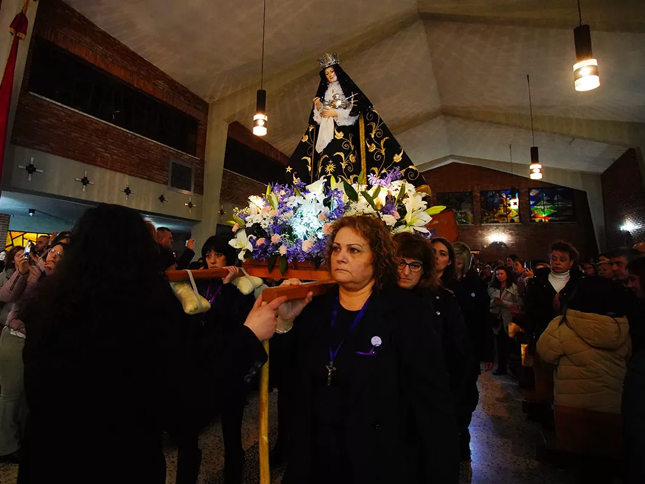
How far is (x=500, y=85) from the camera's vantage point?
8.84m

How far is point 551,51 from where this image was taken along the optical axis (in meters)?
6.91

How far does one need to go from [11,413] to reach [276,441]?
6.64 feet

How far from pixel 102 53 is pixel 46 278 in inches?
299

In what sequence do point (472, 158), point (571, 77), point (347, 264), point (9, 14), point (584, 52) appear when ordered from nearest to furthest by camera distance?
1. point (347, 264)
2. point (584, 52)
3. point (9, 14)
4. point (571, 77)
5. point (472, 158)

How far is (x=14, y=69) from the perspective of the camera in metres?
5.15

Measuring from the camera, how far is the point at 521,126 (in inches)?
405

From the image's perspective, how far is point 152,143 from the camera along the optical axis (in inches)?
319

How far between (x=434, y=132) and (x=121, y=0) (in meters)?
10.7

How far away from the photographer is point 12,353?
2573mm

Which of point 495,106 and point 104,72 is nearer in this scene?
point 104,72

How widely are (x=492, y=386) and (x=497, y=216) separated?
14417 millimetres

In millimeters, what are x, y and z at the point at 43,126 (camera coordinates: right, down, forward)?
(-4857, -2003, 6085)

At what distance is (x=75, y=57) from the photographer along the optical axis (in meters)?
6.50

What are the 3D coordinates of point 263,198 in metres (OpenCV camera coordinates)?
(-0.37, -0.27, 2.18)

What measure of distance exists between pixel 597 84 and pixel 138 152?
813 centimetres

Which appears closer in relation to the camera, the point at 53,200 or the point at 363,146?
the point at 363,146

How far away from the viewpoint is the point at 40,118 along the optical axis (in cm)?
605

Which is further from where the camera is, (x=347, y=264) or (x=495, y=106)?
(x=495, y=106)

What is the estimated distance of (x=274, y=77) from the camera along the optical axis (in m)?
8.78

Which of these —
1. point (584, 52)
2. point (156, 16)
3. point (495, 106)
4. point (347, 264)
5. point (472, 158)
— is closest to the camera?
point (347, 264)

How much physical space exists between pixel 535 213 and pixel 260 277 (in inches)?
709

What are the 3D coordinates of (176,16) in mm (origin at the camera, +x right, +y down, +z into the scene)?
(-2586, -4002, 6252)
